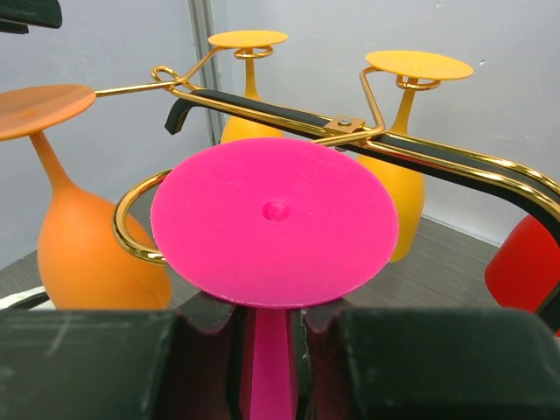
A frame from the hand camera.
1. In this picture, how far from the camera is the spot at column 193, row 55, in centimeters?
65.6 centimeters from the camera.
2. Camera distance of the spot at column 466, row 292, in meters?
About 0.436 meters.
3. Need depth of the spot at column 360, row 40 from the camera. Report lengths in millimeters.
Depth: 497 millimeters.
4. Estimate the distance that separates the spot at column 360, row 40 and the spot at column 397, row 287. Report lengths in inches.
It comes to 13.9 inches.
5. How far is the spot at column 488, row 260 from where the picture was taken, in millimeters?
Estimated at 478 millimeters.
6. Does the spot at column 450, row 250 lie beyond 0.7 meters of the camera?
no
